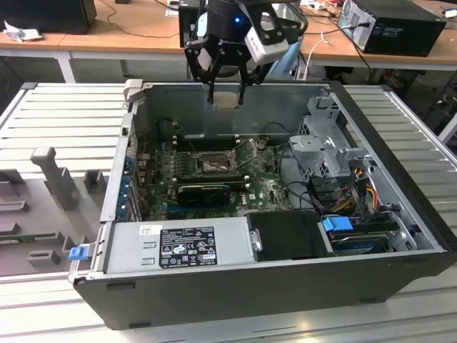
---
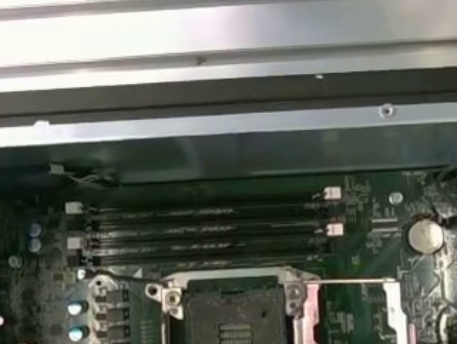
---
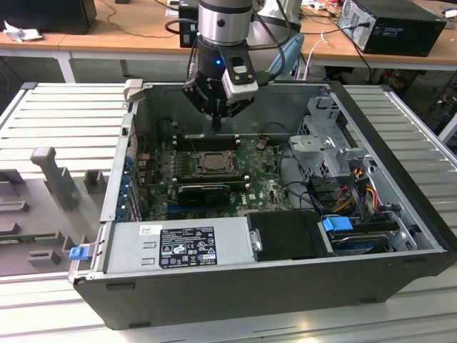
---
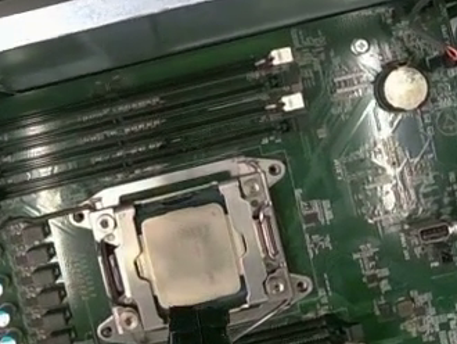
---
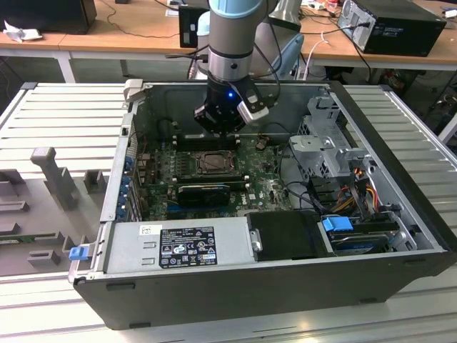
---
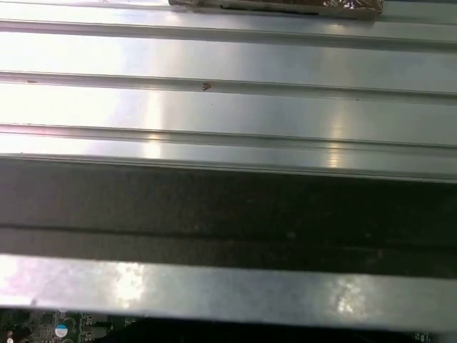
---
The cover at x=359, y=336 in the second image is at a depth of 32.0cm.
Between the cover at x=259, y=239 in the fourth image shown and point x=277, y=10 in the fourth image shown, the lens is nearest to point x=277, y=10 in the fourth image shown.
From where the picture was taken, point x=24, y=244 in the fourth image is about 25.2cm away.
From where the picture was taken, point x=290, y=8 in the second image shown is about 37.8cm away.
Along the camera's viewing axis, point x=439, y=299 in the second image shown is 32.2cm out.
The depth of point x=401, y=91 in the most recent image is 21.2cm.
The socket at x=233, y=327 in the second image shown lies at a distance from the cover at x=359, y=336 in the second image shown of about 7.3cm.
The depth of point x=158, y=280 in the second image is 32.6cm.
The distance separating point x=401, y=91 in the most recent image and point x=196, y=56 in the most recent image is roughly 15.7cm.
